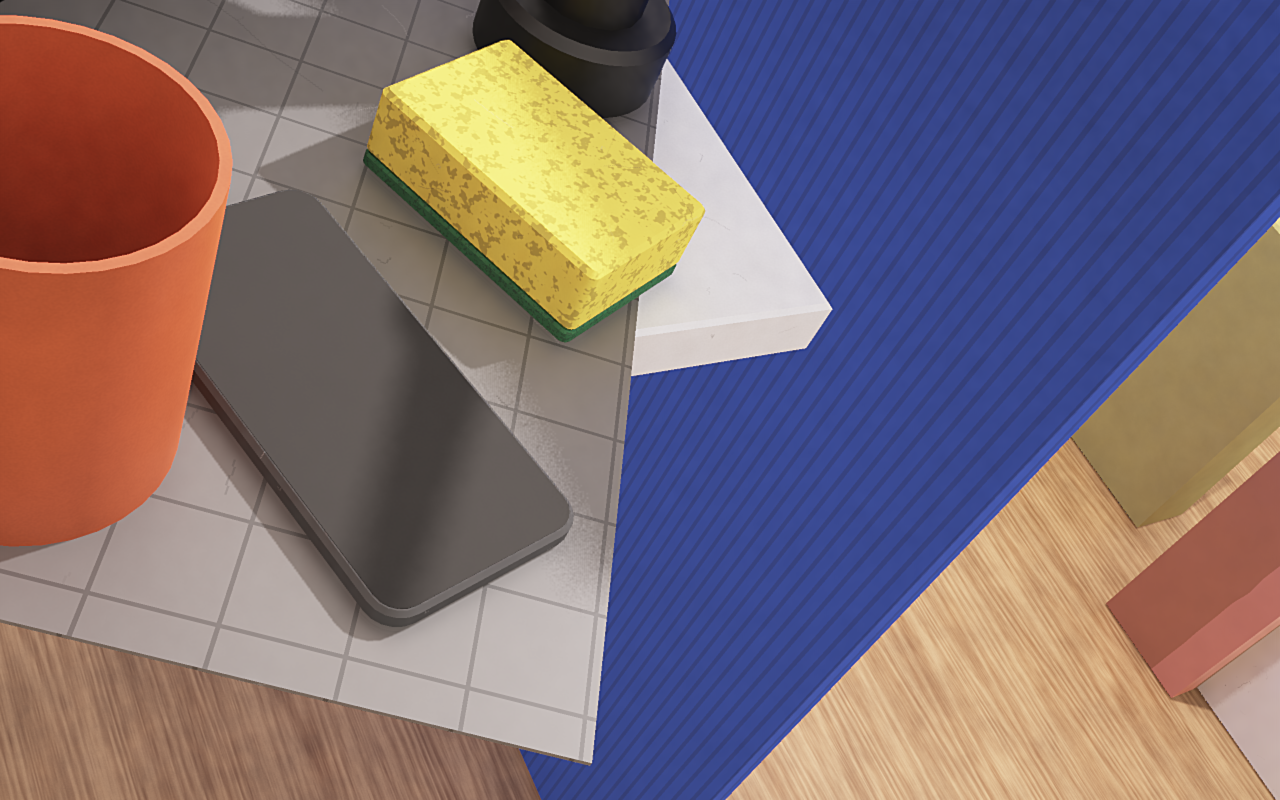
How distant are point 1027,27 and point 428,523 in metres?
0.490

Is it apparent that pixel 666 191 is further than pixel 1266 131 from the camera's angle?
No

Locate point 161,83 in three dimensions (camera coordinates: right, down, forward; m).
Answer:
(-0.119, -0.079, 0.350)

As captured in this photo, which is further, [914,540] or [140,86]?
[914,540]

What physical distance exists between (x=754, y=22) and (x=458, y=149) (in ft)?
1.659

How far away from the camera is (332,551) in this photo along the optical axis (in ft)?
1.299

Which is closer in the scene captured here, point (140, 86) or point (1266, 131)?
point (140, 86)

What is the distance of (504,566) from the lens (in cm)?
41.4

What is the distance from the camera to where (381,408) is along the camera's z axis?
0.433 meters

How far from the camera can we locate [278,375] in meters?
0.426

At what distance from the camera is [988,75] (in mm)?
776

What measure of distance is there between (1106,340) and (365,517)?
466 millimetres

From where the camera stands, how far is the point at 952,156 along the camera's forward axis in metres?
0.806

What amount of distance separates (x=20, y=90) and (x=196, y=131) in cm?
4.8

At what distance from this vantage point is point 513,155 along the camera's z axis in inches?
19.20

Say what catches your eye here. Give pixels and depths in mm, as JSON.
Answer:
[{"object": "sponge", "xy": [531, 186], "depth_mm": 481}]

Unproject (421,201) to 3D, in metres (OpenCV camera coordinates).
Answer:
(-0.078, -0.071, 0.501)

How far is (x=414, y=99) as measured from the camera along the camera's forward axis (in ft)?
1.600
